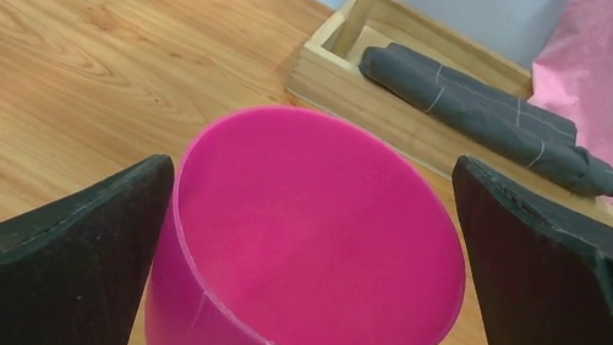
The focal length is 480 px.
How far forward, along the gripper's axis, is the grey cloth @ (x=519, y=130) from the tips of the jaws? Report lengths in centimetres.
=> 16.8 cm.
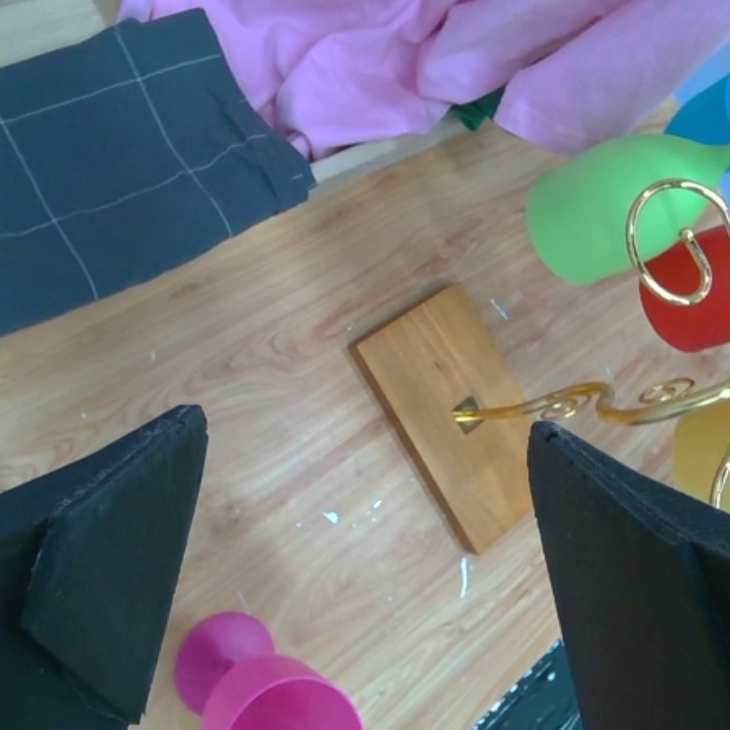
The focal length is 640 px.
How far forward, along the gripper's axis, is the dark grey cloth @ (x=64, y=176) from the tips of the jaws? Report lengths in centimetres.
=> 27.8 cm.
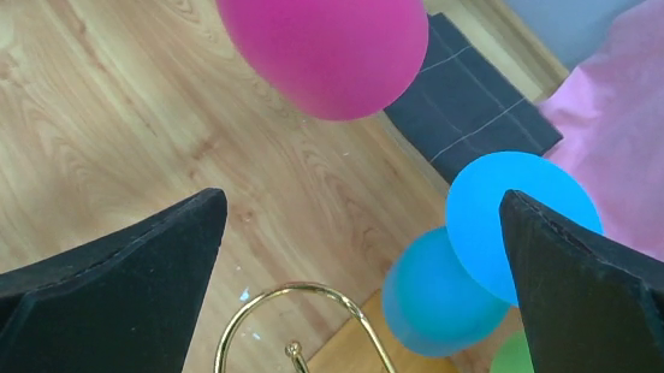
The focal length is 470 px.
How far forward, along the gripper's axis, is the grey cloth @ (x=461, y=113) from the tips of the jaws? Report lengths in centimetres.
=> 30.5 cm.
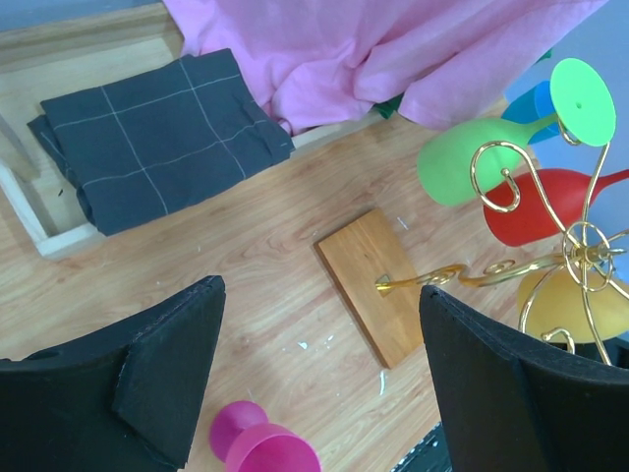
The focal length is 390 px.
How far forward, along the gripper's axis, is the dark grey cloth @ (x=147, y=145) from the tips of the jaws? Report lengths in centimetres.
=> 28.8 cm.
